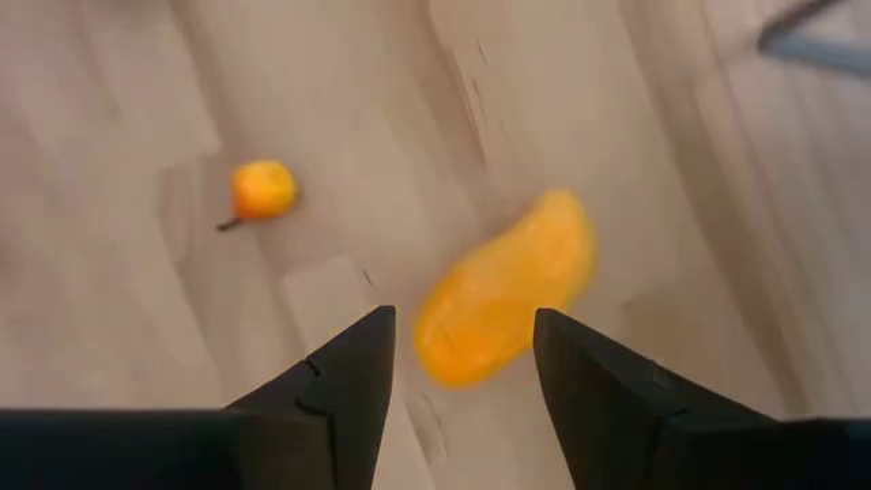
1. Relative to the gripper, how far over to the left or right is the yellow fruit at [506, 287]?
0.026 meters to the right
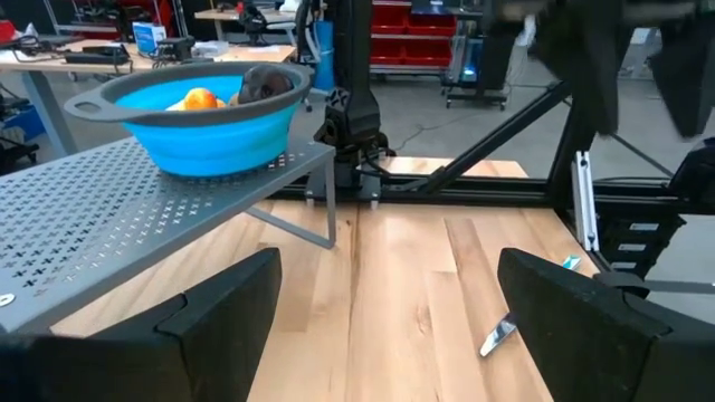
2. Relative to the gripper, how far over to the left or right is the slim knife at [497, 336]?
0.136 meters to the right
